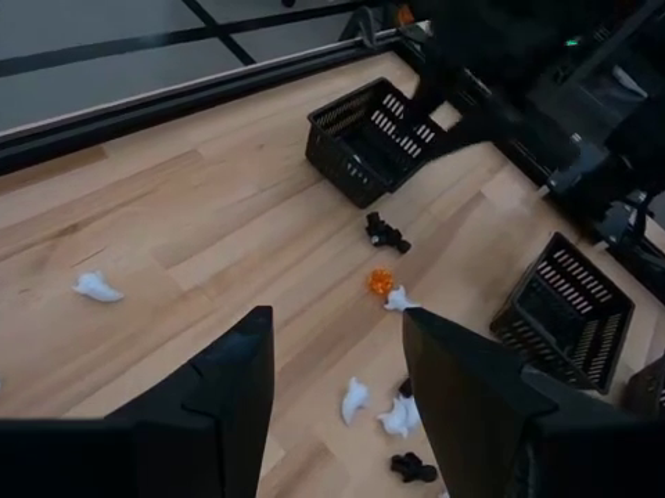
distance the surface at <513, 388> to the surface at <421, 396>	1.2 inches.
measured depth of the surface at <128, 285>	12.7 inches.
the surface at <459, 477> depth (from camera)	3.1 inches.
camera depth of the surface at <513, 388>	2.7 inches.
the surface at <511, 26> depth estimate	10.8 inches.
